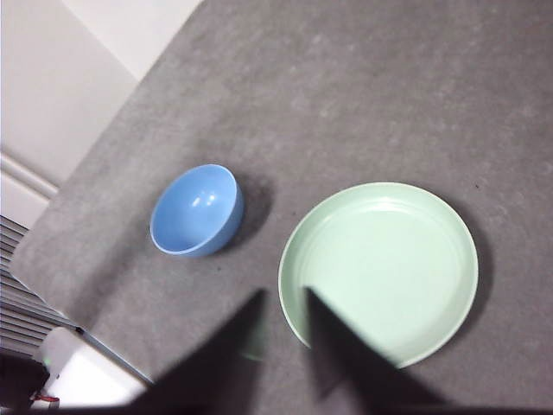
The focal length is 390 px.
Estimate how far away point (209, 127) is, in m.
0.689
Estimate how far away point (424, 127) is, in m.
0.483
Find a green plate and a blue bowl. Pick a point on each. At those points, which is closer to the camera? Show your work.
Green plate: pixel (384, 251), depth ≈ 41.7 cm
Blue bowl: pixel (199, 212), depth ≈ 56.8 cm
Depths: 41.7 < 56.8
Answer: green plate
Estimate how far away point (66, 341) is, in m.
0.564
